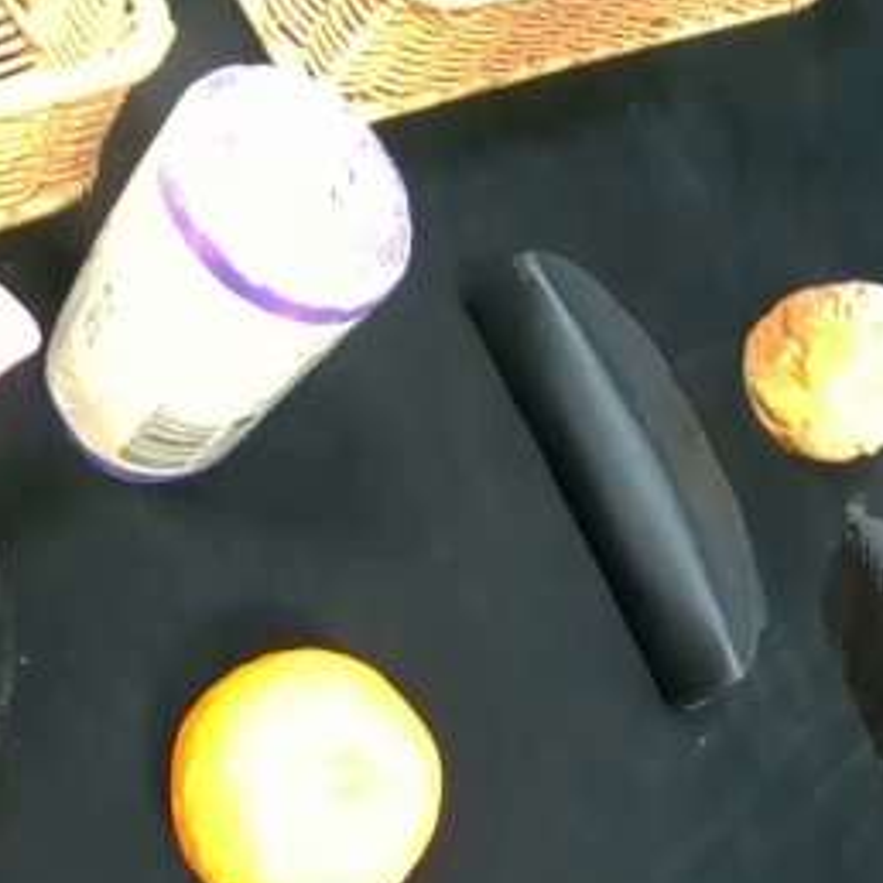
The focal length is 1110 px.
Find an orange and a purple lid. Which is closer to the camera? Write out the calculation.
Orange: pixel (306, 758), depth ≈ 28.7 cm
Purple lid: pixel (285, 196), depth ≈ 25.0 cm
Depths: 25.0 < 28.7
Answer: purple lid
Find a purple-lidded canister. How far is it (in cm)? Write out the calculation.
Position in the image: (248, 261)
Edges: (127, 187), (308, 368)
Apparent size = √((308 − 127)² + (368 − 187)²) = 256 px
Actual size ≈ 6.1 cm
Distance = focal length × actual size ÷ apparent size = 1110 × 6.1 ÷ 256 = 26.4 cm
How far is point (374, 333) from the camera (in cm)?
39.1
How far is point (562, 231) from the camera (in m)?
0.453
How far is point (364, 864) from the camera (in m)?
0.288
